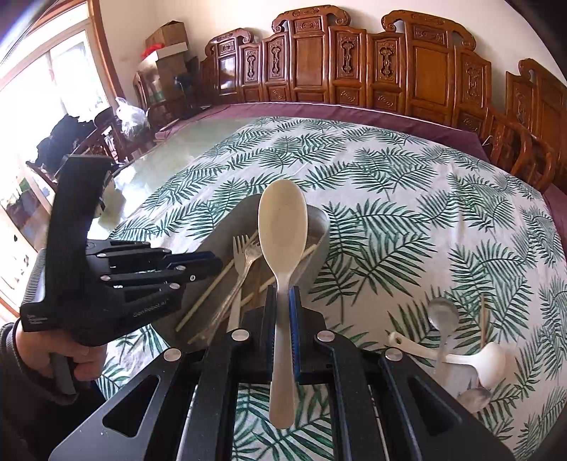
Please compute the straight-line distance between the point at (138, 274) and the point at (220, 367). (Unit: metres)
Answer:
As the crow flies, the point at (138, 274) to the point at (220, 367) is 0.107 metres.
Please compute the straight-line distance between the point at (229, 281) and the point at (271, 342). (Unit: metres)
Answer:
As the crow flies, the point at (229, 281) to the point at (271, 342) is 0.190 metres.
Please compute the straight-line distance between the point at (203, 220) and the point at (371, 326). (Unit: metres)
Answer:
As the crow flies, the point at (203, 220) to the point at (371, 326) is 0.295 metres.
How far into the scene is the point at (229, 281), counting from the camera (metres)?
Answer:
The point at (229, 281) appears at a camera distance of 0.261 metres.
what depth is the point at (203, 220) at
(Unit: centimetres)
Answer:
The camera is separated from the point at (203, 220) by 34.9 centimetres.
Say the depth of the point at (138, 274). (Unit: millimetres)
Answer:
From where the picture was taken, the point at (138, 274) is about 130 millimetres away.
